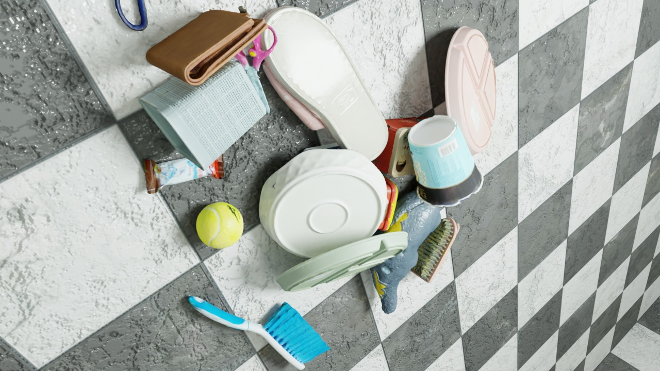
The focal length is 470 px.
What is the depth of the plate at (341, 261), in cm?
77.7
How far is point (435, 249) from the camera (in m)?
0.993
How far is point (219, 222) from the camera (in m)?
0.636
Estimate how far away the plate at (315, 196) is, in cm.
73.6
